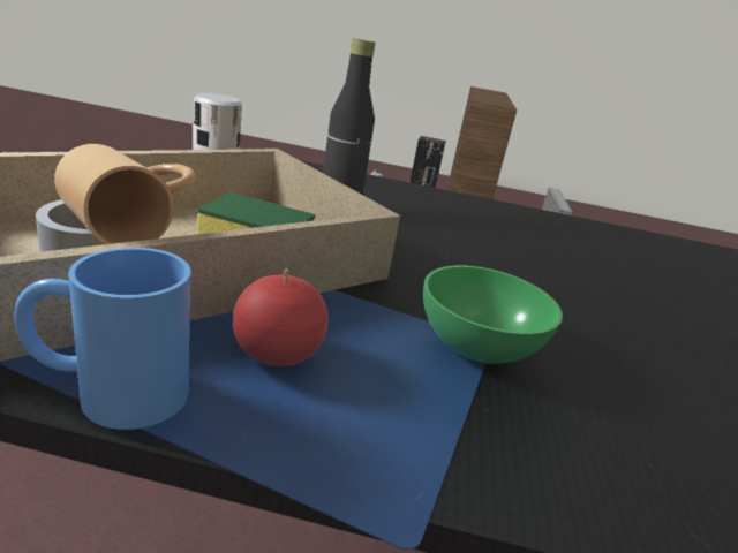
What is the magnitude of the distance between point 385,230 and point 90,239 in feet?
0.916

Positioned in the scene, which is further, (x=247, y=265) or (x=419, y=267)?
(x=419, y=267)

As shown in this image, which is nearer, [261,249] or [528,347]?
[528,347]

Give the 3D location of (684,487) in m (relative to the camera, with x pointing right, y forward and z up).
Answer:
(0.222, 0.379, -0.149)

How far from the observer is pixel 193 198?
2.254 ft

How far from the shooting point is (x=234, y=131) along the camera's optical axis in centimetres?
76.9

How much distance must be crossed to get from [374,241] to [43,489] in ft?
4.158

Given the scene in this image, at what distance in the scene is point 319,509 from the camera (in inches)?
12.30

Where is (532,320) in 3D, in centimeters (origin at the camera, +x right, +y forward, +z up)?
(15.4, 51.1, -4.2)

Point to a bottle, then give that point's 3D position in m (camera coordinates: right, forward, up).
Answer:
(352, 121), at (-0.021, 0.691, 0.199)

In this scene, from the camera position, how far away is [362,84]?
686 mm

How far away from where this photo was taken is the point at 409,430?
0.386m

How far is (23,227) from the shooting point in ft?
1.860

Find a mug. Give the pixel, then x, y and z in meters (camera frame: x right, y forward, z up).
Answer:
[121, 334], at (-0.143, 0.313, -0.034)

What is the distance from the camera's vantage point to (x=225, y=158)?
69.0 centimetres

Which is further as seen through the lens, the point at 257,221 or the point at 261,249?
the point at 257,221

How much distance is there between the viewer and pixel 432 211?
0.853m

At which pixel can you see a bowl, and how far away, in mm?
[489,309], 537 mm

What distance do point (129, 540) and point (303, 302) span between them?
45.94 inches

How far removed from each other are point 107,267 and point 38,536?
3.997ft
